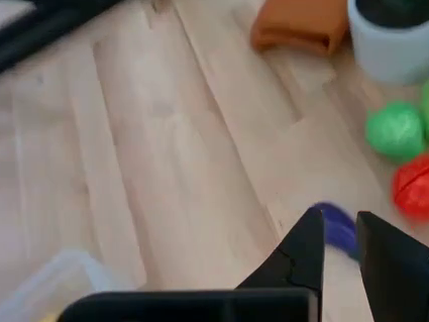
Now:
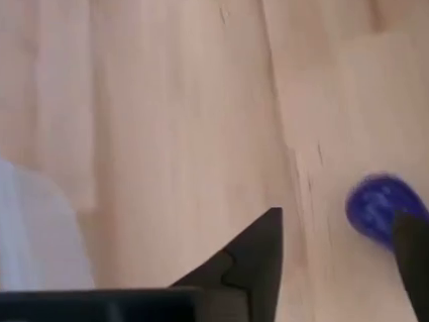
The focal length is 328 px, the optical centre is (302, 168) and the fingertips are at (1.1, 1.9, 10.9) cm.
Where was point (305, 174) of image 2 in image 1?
[276, 218]
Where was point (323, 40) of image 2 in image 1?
[267, 133]
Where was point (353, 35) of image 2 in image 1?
[284, 125]
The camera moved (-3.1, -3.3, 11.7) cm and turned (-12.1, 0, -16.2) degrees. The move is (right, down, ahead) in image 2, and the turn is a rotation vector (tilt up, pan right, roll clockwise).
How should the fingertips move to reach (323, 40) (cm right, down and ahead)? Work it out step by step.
Same point in image 1: (267, 133)
Lens distortion: small
Corrected for the turn = (267, 133) rotated by (12.1, 0, 16.2) degrees = (287, 52)
Disparity in x = 287 - 323 = -36 px
Pixels from centre = 287 - 302 = -15 px
Depth = (focal length * move right - pixels from centre * move ahead) / disparity = (328 * (-3.1) - (-15) * 11.7) / (-36) = (-1016.8 - (-175.5)) / (-36) = -841.3 / (-36) = 23.4 cm
Right of the camera = (x - centre x) * depth / focal length = (323 - 302) * 23.4 / 328 = 1.5 cm
Down from the camera = (y - centre y) * depth / focal length = (40 - 168) * 23.4 / 328 = -9.1 cm
Offset = (right, down, depth) - fingertips = (1.5, -9.1, 23.4) - (1.1, 1.9, 10.9) = (0.4, -11.0, 12.5) cm
Between the fingers? no
